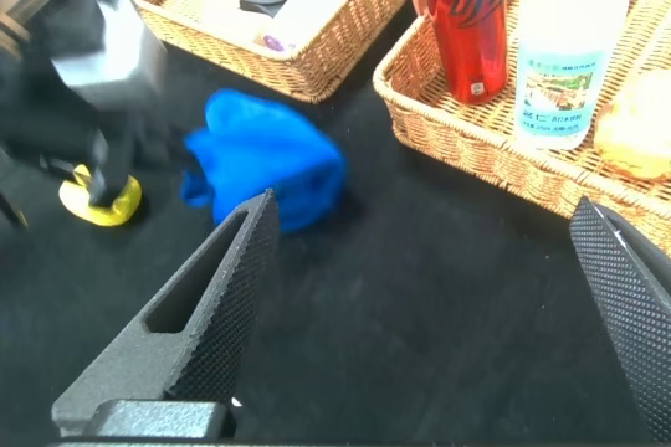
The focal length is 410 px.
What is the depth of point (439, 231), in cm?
34.0
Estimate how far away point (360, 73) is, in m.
0.440
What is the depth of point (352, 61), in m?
0.443
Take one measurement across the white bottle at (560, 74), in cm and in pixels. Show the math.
True size: about 5.6 cm
Edge pixels: (518, 73), (605, 76)
Apparent size = sqrt((605 - 518)^2 + (76 - 73)^2) = 87 px
